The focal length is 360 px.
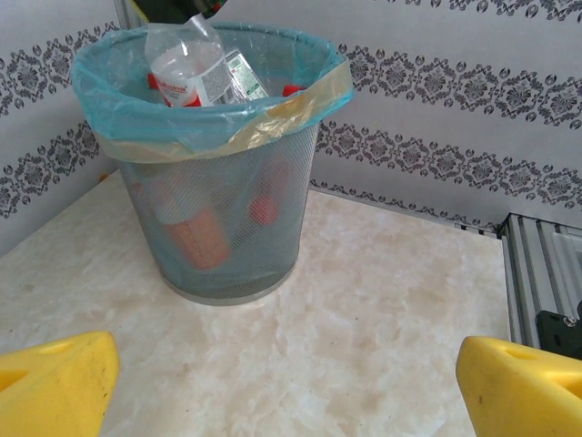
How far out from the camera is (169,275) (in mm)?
464

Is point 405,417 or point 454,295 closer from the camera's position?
point 405,417

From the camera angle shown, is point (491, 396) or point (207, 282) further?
point (207, 282)

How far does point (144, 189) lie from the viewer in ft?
1.151

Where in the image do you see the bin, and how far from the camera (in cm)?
[227, 255], 41.1 cm

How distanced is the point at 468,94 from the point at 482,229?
0.266 meters

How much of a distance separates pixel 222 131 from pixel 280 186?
0.343 ft

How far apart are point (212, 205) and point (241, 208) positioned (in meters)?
0.030

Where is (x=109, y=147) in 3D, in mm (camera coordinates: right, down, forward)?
(-150, -64, 305)

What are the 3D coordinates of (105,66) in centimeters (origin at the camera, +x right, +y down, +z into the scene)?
(-19.4, -16.7, 38.1)

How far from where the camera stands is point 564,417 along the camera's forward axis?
60mm

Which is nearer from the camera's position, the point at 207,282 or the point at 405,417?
the point at 405,417

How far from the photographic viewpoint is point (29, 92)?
519mm

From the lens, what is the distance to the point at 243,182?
336mm

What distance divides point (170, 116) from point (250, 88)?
8.3 centimetres

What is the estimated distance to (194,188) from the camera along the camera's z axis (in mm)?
332

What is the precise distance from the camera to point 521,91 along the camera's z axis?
513 mm

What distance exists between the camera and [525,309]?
488 millimetres

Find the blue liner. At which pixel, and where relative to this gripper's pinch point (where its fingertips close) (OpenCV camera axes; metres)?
[164,127], offset (-0.093, -0.106, 0.179)
